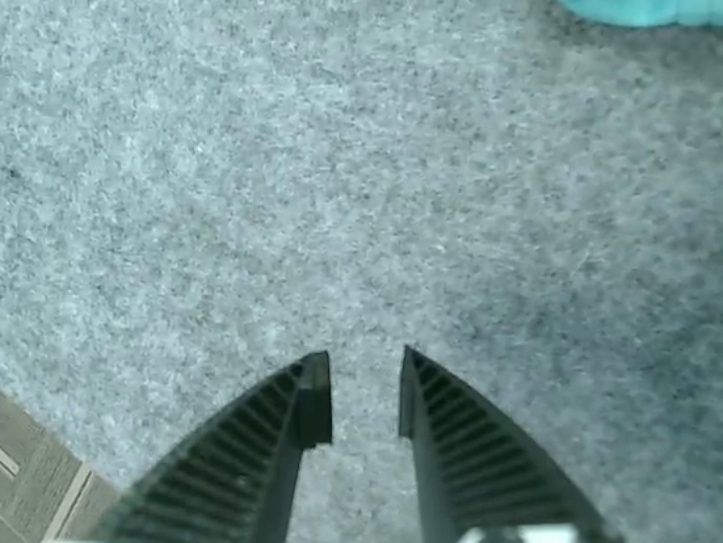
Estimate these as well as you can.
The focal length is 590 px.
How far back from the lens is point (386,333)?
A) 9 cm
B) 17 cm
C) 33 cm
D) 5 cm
B
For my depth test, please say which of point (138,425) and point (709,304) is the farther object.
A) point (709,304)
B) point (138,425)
B
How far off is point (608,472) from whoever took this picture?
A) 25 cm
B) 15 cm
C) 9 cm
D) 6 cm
B
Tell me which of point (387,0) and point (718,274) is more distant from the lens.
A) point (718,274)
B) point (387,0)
B
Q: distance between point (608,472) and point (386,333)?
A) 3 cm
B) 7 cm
B
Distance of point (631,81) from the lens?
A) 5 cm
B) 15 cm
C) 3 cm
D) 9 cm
B
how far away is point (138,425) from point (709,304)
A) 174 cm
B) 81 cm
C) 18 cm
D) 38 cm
C
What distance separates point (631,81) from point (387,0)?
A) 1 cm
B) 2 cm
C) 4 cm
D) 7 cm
D
